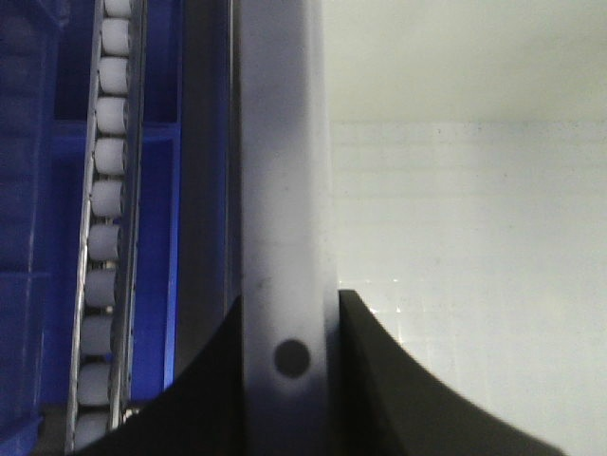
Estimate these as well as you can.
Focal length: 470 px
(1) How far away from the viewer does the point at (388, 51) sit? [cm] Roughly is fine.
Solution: about 24 centimeters
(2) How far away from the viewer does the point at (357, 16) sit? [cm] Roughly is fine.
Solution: about 21 centimeters
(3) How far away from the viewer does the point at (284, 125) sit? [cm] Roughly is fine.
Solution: about 10 centimeters
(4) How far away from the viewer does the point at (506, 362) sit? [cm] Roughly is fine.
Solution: about 29 centimeters
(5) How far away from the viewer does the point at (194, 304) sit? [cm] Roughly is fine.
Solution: about 33 centimeters
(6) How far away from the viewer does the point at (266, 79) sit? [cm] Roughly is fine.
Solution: about 10 centimeters
